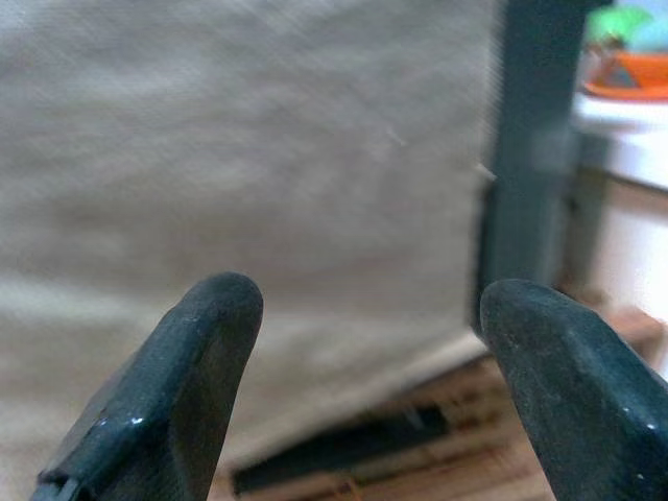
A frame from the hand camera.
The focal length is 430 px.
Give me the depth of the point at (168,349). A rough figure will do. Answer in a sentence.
The depth is 65 mm.
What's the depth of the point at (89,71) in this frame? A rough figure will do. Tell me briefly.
Depth: 160 mm.
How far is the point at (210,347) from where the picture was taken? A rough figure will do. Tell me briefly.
Roughly 71 mm from the viewpoint.
